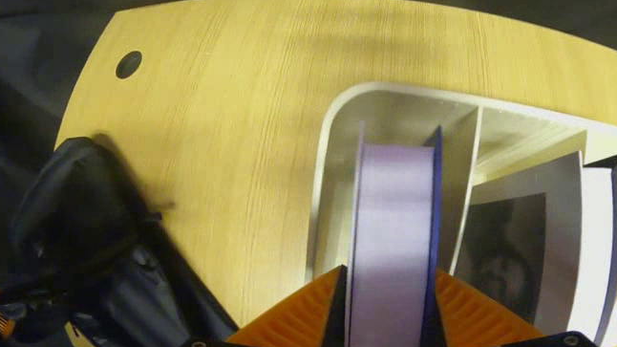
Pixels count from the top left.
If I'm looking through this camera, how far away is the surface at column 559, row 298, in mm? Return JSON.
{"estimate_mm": 91}
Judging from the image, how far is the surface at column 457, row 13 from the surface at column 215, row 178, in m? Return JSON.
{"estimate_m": 0.411}
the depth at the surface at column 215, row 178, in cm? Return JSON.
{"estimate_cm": 35.4}
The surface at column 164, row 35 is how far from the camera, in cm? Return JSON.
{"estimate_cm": 41.7}
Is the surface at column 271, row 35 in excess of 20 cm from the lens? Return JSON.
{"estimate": true}
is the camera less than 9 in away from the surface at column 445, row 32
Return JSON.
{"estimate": false}
